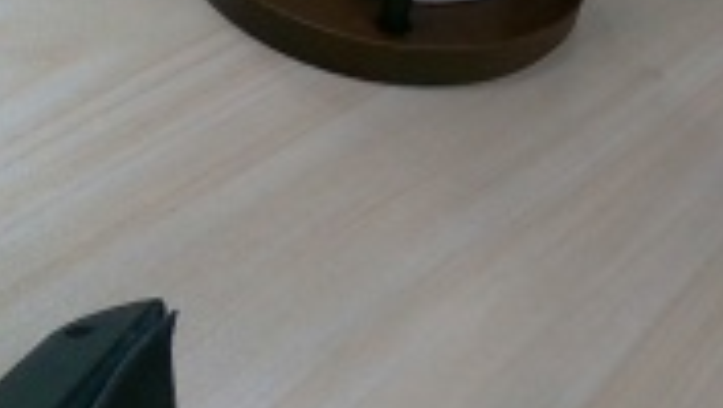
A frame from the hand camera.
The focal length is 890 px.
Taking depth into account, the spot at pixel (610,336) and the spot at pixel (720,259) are 0.039 meters apart.
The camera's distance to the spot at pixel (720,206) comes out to 0.202 meters.
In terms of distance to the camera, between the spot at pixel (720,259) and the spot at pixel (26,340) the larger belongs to the spot at pixel (720,259).
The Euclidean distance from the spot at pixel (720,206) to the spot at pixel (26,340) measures 0.150 meters.
